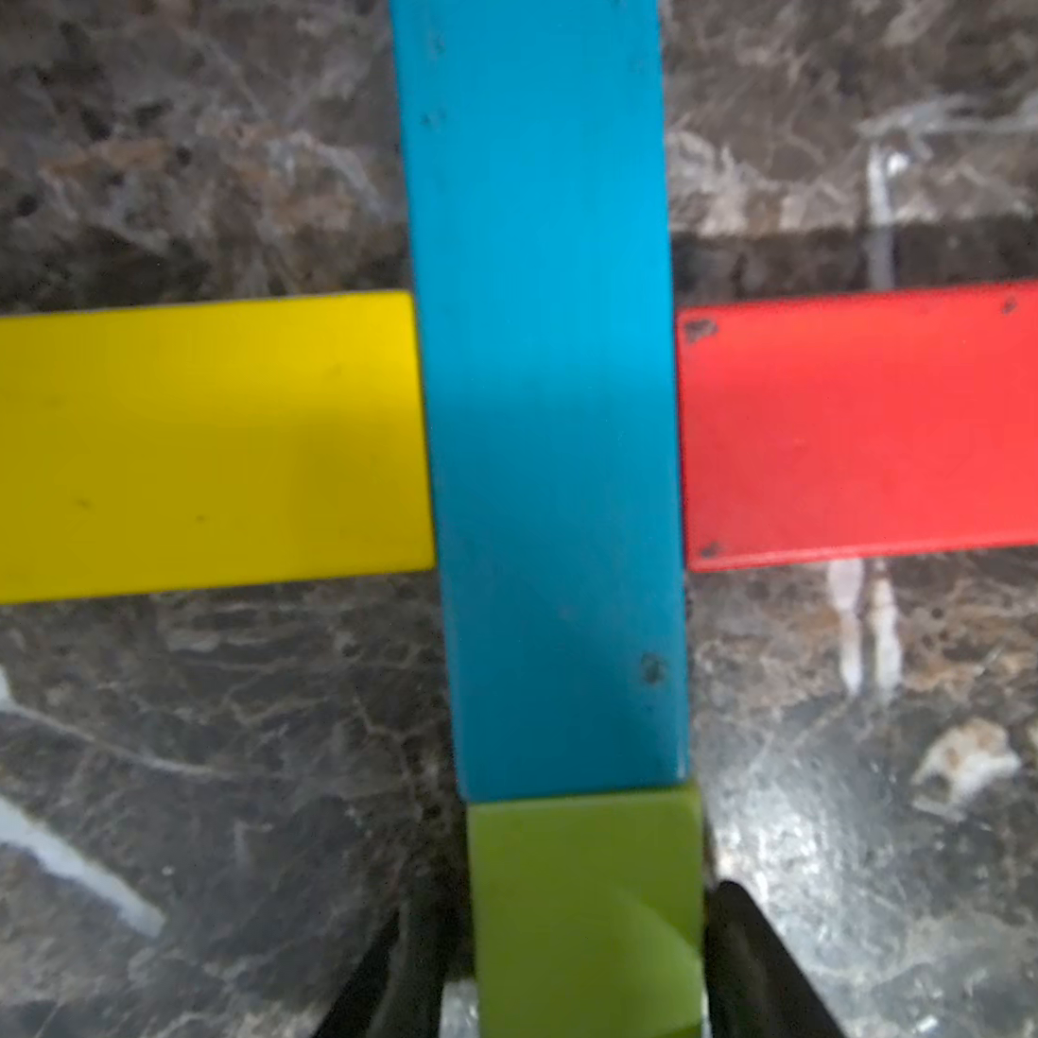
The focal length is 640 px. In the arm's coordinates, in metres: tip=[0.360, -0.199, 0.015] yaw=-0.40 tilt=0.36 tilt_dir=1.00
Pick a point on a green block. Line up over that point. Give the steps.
Green block: pixel (590, 891)
Where the gripper would land: (565, 910)
Offset right in the image ~ 0.003 m
Offset up in the image ~ 0.012 m
Image right, in the arm's axes = (cos(yaw), sin(yaw)) = (cos(-0.40), sin(-0.40)) = (0.921, -0.389)
Image up, in the arm's axes = (-sin(yaw), cos(yaw)) = (0.389, 0.921)
Move = offset right * image right + offset up * image up = 0.003 * (0.921, -0.389) + 0.012 * (0.389, 0.921) = (0.007, 0.010) m
Target = tip + move = (0.360, -0.199) + (0.007, 0.010) = (0.367, -0.189) m
Length of the move = sqrt(0.007**2 + 0.010**2) = 0.012 m
Lined up to begin with (within 0.02 m)? 0.012 < 0.02, so yes
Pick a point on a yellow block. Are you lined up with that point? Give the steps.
Yellow block: pixel (155, 446)
Where the gripper would land: (565, 910)
Offset right in the image ~ -0.047 m
Offset up in the image ~ 0.064 m
Image right, in the arm's axes = (cos(yaw), sin(yaw)) = (cos(-0.40), sin(-0.40)) = (0.921, -0.389)
Image up, in the arm's axes = (-sin(yaw), cos(yaw)) = (0.389, 0.921)
Move = offset right * image right + offset up * image up = -0.047 * (0.921, -0.389) + 0.064 * (0.389, 0.921) = (-0.018, 0.077) m
Target = tip + move = (0.360, -0.199) + (-0.018, 0.077) = (0.342, -0.122) m
Length of the move = sqrt((-0.018)**2 + 0.077**2) = 0.079 m
Lined up (within 0.02 m)? 0.079 >= 0.02, so no
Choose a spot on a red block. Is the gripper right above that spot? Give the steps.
Red block: pixel (949, 419)
Where the gripper would land: (565, 910)
Offset right in the image ~ 0.045 m
Offset up in the image ~ 0.067 m
Image right, in the arm's axes = (cos(yaw), sin(yaw)) = (cos(-0.40), sin(-0.40)) = (0.921, -0.389)
Image up, in the arm's axes = (-sin(yaw), cos(yaw)) = (0.389, 0.921)
Move = offset right * image right + offset up * image up = 0.045 * (0.921, -0.389) + 0.067 * (0.389, 0.921) = (0.068, 0.044) m
Target = tip + move = (0.360, -0.199) + (0.068, 0.044) = (0.428, -0.155) m
Length of the move = sqrt(0.068**2 + 0.044**2) = 0.081 m
Lined up (within 0.02 m)? 0.081 >= 0.02, so no
